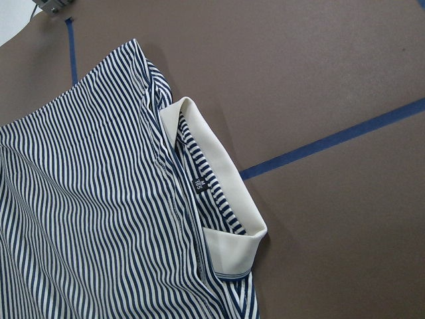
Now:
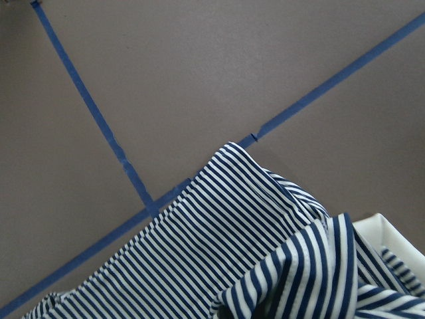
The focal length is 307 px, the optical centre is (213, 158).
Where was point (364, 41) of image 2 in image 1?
[323, 124]
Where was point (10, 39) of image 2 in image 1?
[46, 50]
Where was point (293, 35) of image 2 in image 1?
[254, 99]
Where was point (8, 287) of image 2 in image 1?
out of view
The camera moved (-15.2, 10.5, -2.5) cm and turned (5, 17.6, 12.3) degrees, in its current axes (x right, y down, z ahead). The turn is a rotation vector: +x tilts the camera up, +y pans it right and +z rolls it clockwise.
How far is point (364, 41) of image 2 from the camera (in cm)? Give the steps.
Match in image 1: (323, 124)
Lens distortion: small
Corrected for the turn = (323, 124) rotated by (-5, -17.6, -12.3) degrees = (218, 141)
Parallax in x = 218 - 364 = -146 px
Pixels from centre = 218 - 213 = 5 px
Depth = (focal length * move right - pixels from centre * move ahead) / parallax = (307 * (-15.2) - 5 * (-2.5)) / (-146) = (-4666.4 - (-12.5)) / (-146) = -4653.9 / (-146) = 31.9 cm
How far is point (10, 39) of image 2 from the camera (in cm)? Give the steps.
Match in image 1: (46, 50)
Lens distortion: small
Corrected for the turn = (46, 50) rotated by (-5, -17.6, -12.3) degrees = (-123, 113)
Parallax in x = -123 - 10 = -133 px
Pixels from centre = -123 - 213 = -336 px
Depth = (focal length * move right - pixels from centre * move ahead) / parallax = (307 * (-15.2) - (-336) * (-2.5)) / (-133) = (-4666.4 - 840) / (-133) = -5506.4 / (-133) = 41.4 cm
